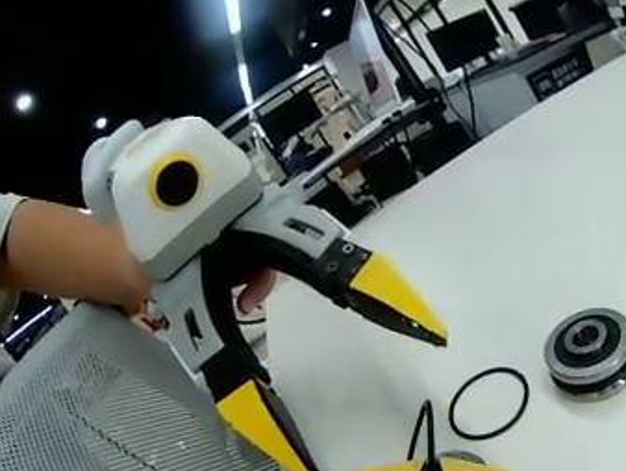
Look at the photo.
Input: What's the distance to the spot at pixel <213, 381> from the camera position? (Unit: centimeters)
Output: 16 cm
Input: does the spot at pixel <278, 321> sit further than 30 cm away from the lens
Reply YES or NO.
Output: YES
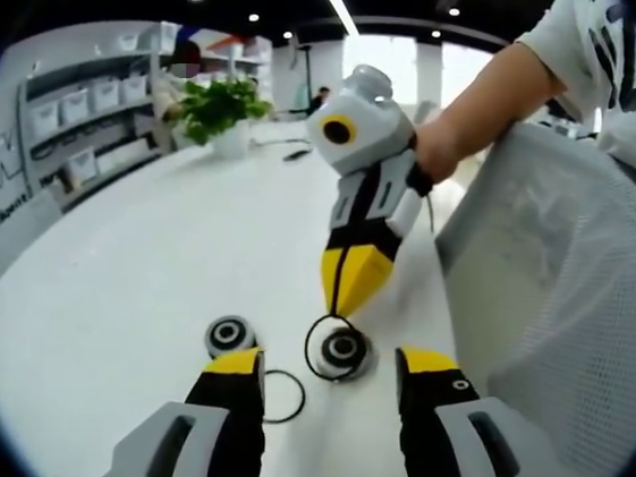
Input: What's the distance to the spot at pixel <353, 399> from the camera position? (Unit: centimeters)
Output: 14 cm
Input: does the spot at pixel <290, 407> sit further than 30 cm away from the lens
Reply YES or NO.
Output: NO
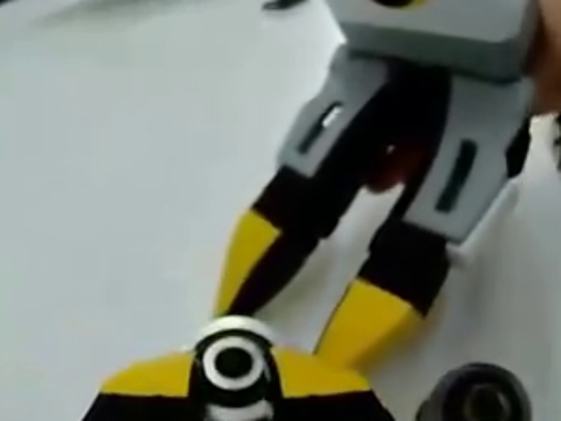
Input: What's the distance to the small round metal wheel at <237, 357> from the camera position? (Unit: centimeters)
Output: 13 cm
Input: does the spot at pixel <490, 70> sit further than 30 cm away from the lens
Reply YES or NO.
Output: NO
